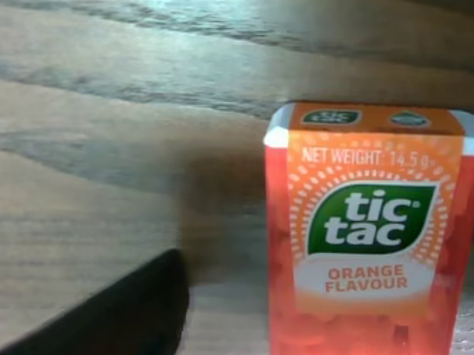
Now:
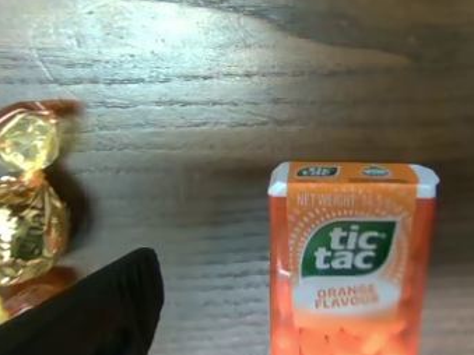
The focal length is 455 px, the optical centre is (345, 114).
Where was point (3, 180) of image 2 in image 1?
out of view
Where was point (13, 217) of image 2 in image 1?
out of view
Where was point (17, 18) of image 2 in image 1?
out of view
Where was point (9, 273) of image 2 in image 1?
out of view
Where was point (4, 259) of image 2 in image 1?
out of view
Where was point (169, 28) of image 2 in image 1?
out of view
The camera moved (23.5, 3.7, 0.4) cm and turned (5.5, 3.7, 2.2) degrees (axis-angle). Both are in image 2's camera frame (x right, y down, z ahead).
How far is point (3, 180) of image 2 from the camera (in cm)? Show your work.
In image 1: out of view, so can't triangulate
Estimated depth ~ 10.8 cm
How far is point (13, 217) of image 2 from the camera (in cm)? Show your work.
In image 1: out of view, so can't triangulate
Estimated depth ~ 10.1 cm
